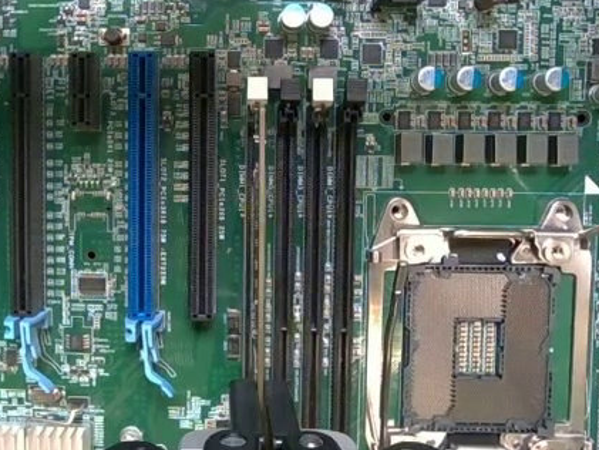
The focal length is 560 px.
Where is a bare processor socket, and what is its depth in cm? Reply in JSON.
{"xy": [474, 336], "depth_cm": 19.4}
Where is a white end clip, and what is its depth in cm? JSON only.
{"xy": [259, 87], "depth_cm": 17.7}
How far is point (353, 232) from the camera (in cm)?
19.5
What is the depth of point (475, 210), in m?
0.19
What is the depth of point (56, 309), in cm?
20.1
